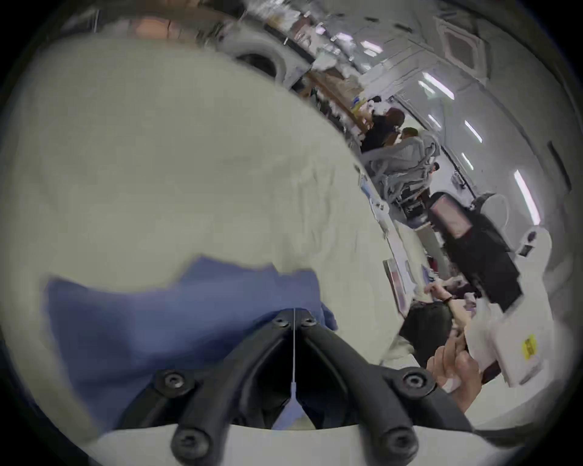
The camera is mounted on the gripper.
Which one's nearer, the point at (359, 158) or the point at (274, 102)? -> The point at (274, 102)
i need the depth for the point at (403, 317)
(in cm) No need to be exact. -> Roughly 40 centimeters
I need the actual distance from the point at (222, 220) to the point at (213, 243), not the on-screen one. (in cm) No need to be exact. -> Roughly 3 centimeters
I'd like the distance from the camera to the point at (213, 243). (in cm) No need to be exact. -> Roughly 16 centimeters
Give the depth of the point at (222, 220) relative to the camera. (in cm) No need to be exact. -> Roughly 17 centimeters
